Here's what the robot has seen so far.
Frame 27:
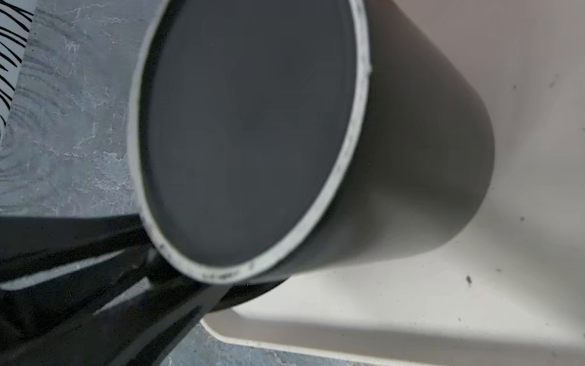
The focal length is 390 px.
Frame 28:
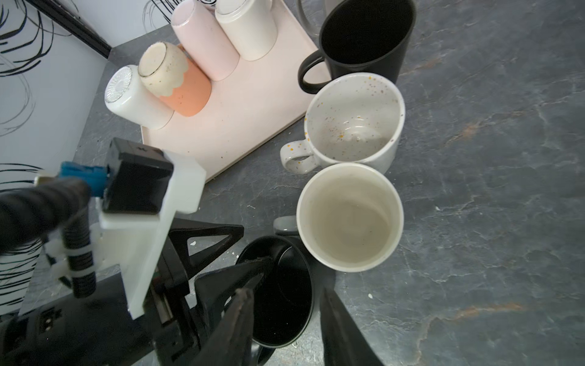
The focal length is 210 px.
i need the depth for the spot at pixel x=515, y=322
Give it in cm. 18.4 centimeters
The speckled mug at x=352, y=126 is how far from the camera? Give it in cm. 27.6 centimeters
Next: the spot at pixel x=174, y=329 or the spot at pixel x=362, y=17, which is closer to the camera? The spot at pixel x=174, y=329
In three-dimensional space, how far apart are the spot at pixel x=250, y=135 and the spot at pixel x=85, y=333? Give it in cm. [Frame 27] 6.0 centimeters
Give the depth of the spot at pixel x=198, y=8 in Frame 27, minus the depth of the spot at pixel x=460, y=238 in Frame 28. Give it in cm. -10.7 centimeters
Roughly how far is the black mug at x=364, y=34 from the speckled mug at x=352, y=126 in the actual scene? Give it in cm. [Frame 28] 10.2 centimeters
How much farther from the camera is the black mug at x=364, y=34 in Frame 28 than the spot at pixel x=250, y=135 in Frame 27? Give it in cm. 15.8 centimeters
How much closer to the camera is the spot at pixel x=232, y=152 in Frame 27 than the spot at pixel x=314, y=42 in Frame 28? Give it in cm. 25.7 centimeters
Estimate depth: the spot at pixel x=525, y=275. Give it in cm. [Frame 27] 13.0 centimeters
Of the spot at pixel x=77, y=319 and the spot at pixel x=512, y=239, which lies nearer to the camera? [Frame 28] The spot at pixel x=77, y=319
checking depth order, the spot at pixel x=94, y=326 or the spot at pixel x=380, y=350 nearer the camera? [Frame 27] The spot at pixel x=94, y=326
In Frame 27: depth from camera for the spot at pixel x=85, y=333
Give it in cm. 10.3 centimeters
